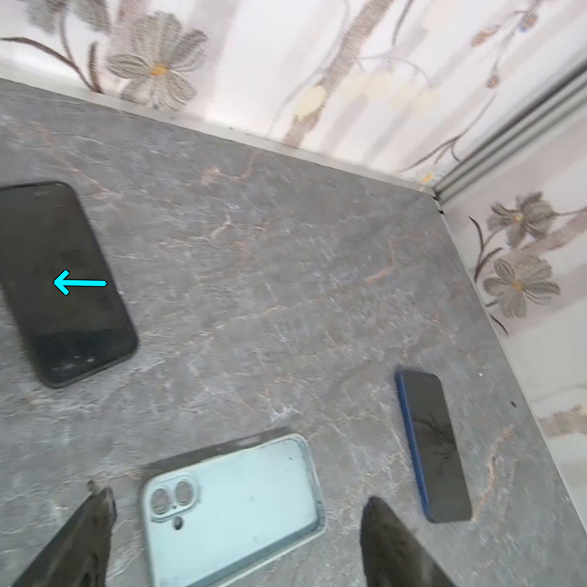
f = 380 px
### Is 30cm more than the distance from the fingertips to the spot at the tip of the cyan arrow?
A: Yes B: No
A

